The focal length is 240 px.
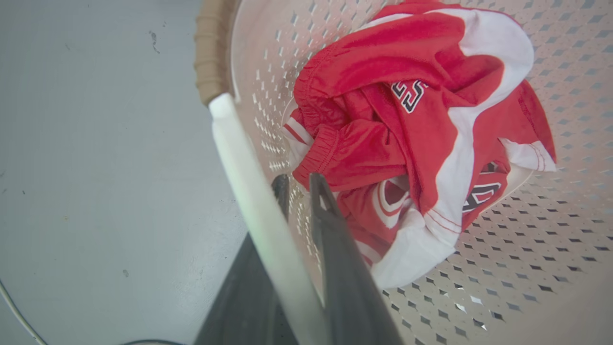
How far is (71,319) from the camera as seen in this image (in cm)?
35.6

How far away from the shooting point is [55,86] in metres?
0.395

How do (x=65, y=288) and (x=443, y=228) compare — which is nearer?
(x=443, y=228)

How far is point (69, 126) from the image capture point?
15.77 inches

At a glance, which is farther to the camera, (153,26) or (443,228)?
(153,26)

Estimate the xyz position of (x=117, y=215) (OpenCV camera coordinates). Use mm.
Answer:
(-339, 92, 415)

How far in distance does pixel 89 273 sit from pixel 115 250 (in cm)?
5.7

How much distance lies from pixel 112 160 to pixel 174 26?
0.260 m

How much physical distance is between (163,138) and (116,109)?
3.85 inches

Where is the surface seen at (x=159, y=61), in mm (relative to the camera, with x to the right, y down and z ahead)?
(-254, -181, 404)

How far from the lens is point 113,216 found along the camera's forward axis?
1.361 ft

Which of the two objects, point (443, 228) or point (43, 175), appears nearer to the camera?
point (443, 228)

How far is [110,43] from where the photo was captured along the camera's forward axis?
0.396m

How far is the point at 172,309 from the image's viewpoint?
13.52 inches

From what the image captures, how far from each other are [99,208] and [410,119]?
0.521m

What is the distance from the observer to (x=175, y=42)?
0.403 metres

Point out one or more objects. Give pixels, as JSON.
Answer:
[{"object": "white loop handle", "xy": [249, 191]}]

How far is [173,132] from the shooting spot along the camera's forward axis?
1.354 feet
